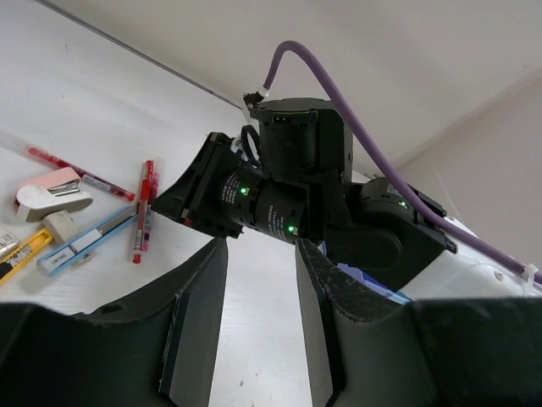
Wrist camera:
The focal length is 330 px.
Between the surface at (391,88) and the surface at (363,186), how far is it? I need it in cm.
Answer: 54.1 centimetres
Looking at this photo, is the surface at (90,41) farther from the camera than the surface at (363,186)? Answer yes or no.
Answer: yes
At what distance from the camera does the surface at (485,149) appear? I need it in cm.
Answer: 81.5 centimetres
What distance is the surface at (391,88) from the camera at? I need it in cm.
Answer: 71.2 centimetres
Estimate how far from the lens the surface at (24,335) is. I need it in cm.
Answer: 3.4 centimetres
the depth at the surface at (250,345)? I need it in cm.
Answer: 39.7 centimetres
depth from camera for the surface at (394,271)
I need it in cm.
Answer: 24.3 centimetres
